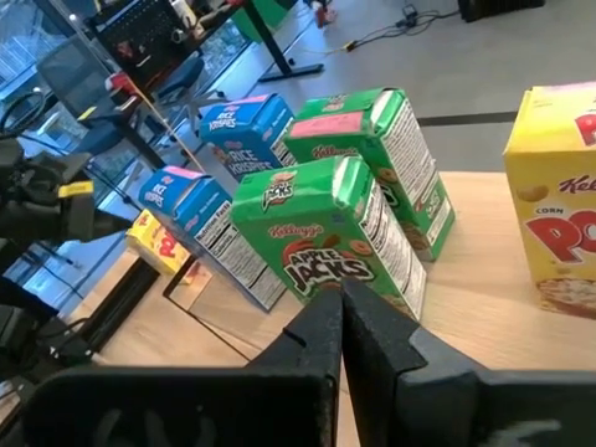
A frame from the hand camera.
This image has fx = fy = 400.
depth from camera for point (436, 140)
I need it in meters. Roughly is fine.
Roughly 1.93 m from the viewpoint.
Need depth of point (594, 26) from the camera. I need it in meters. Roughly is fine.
1.89 m from the camera.
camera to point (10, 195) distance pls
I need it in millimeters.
Close to 462 mm.
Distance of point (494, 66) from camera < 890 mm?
nope
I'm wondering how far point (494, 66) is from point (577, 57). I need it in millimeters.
Roughly 379 mm in a straight line.
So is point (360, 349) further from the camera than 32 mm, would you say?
yep
